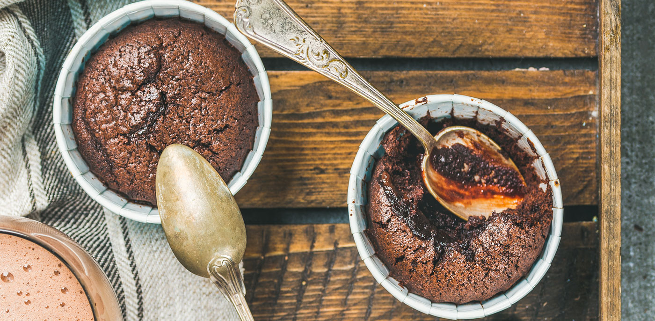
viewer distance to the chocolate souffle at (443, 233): 8.0 inches
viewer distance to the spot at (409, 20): 8.8 inches
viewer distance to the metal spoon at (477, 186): 8.3 inches
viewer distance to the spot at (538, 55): 9.0 inches
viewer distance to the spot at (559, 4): 8.9 inches
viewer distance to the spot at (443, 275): 7.8 inches
